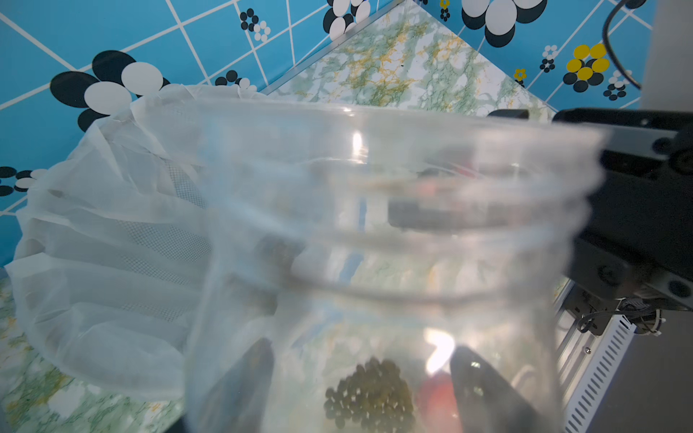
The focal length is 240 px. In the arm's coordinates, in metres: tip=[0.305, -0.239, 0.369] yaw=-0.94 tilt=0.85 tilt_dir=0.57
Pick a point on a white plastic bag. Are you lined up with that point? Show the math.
White plastic bag: pixel (107, 268)
Going straight down, the gripper lands at: (345, 313)
Offset right in the picture ≈ -0.218 m
Offset up in the picture ≈ 0.041 m
Picture right, in the arm's axes = (cos(yaw), sin(yaw)) = (cos(-0.94), sin(-0.94)) = (0.590, -0.808)
Picture up, in the arm's axes = (-sin(yaw), cos(yaw)) = (0.808, 0.590)
Move = offset right * picture right + offset up * picture up = -0.218 * (0.590, -0.808) + 0.041 * (0.808, 0.590) = (-0.095, 0.200) m
New position = tip + move = (0.305, -0.239) + (-0.095, 0.200) = (0.210, -0.039) m
Distance to move = sqrt((-0.095)^2 + 0.200^2) = 0.221 m
Lined up (within 0.02 m)? 0.221 >= 0.02, so no
